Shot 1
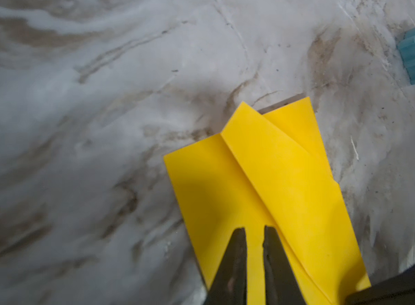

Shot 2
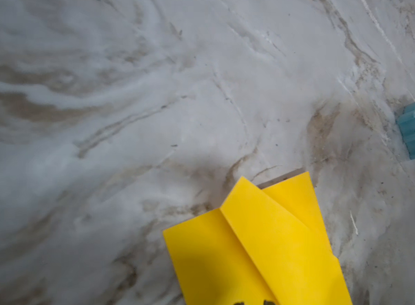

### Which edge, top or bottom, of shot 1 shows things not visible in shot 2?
bottom

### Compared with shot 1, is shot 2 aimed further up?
yes

